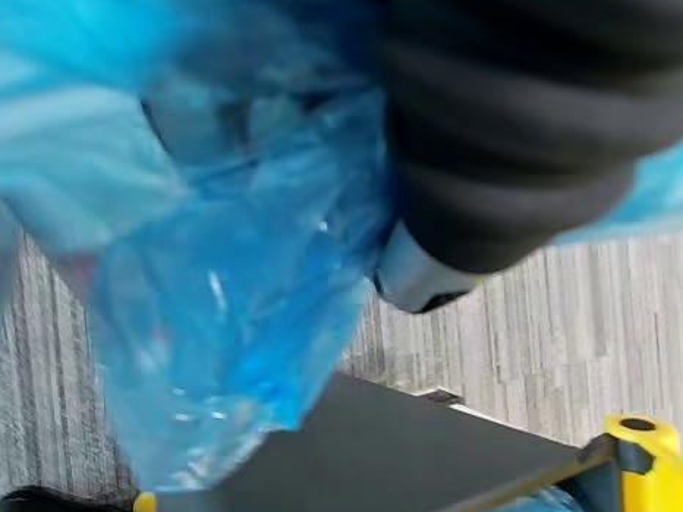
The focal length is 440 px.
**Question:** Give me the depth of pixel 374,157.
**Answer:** 7.4 centimetres

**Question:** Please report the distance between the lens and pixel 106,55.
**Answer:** 7.0 centimetres

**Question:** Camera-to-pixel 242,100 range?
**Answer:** 7.3 centimetres

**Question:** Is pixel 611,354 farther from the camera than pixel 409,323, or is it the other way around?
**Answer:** Pixel 611,354

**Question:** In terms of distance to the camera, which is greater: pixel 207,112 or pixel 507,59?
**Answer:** Pixel 207,112

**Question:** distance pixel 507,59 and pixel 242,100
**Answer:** 4.3 centimetres

